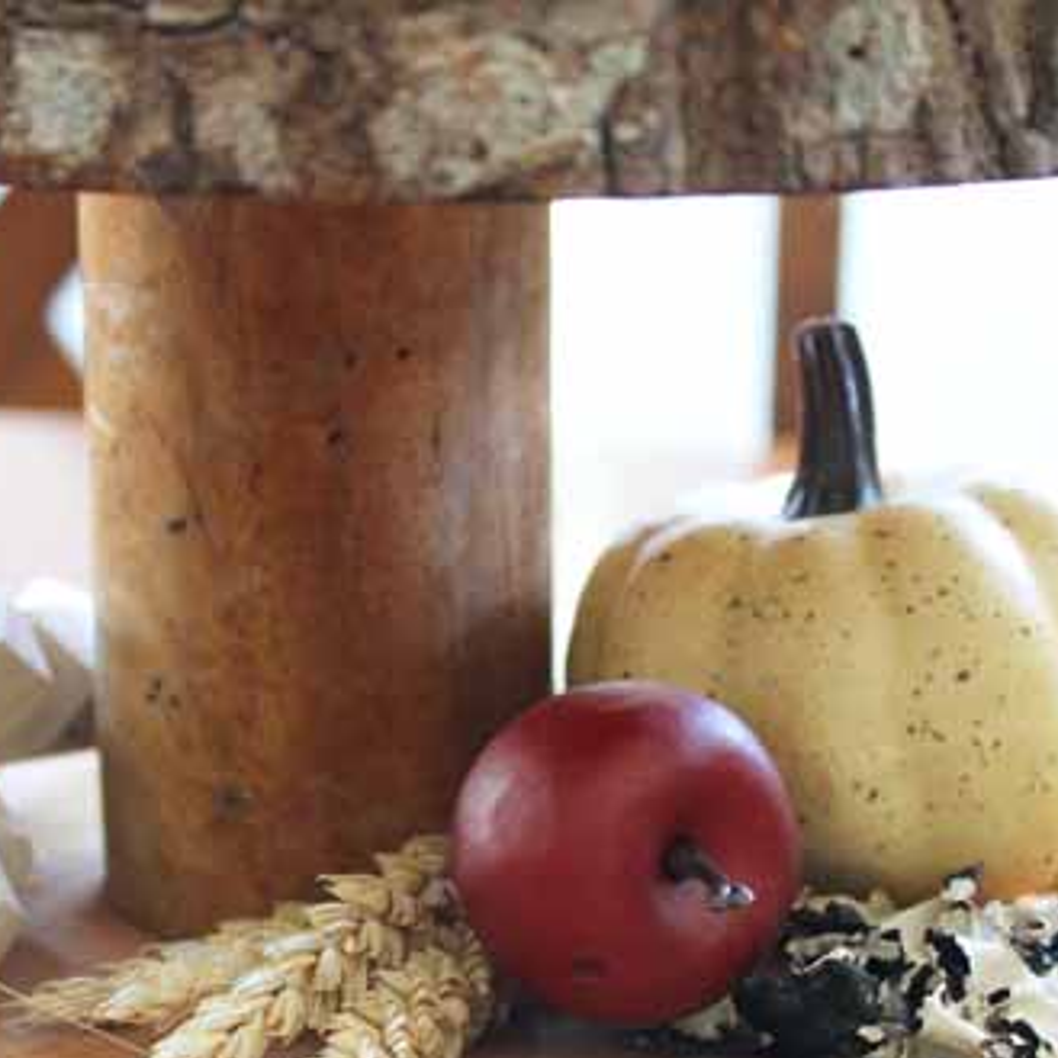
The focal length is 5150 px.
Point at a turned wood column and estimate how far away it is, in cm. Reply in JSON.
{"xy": [307, 532], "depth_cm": 76.0}
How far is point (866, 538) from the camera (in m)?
0.76
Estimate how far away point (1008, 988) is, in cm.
71.8
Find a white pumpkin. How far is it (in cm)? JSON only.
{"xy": [918, 651], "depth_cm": 75.4}
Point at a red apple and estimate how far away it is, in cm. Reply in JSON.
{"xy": [625, 850], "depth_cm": 71.3}
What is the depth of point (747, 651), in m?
0.76
